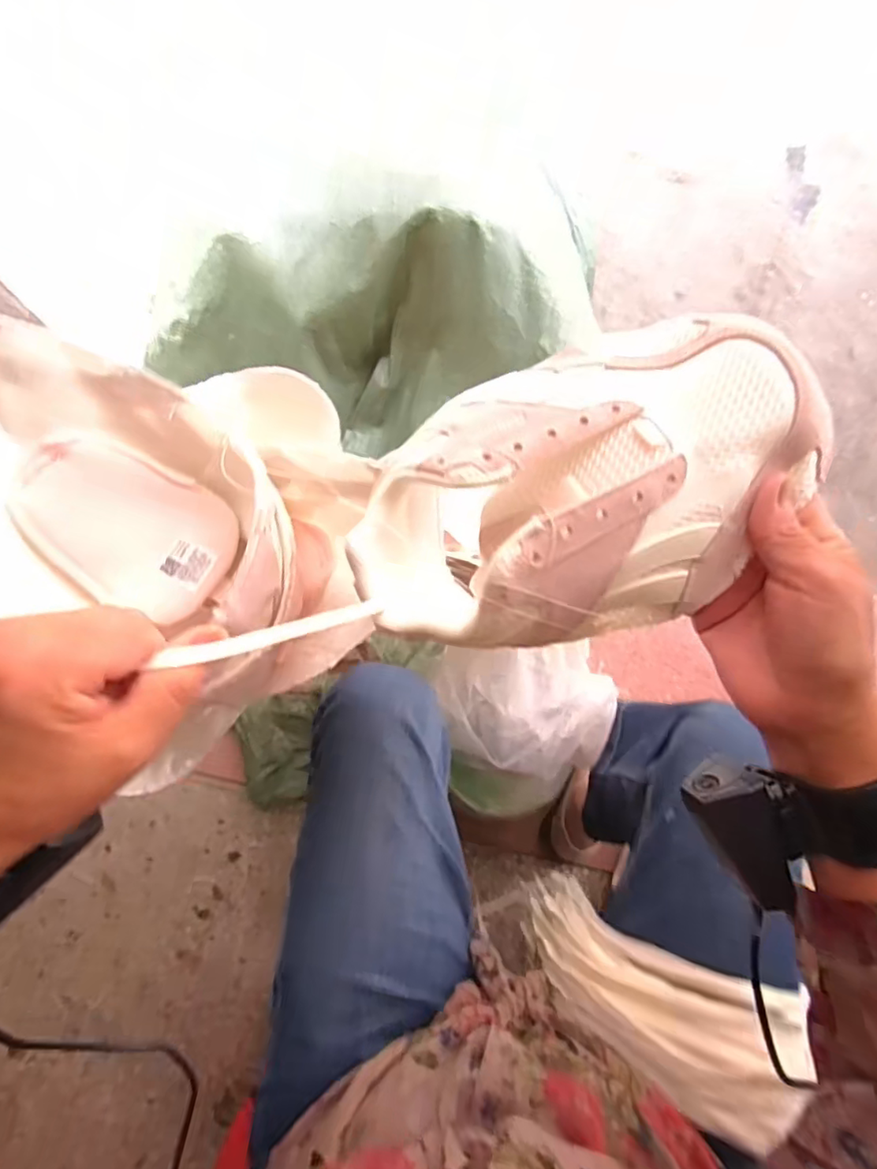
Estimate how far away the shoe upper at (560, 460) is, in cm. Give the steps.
Opposite edges: (355, 589), (826, 405)
Physical span ~ 25.3 cm
Span in the image = sqrt((826 - 355)**2 + (589 - 405)**2) = 506 px
Focal length ~ 590 px
Distance from the camera = focal length * physical span / span in the image = 590 * 25.3 / 506 = 29.5 cm
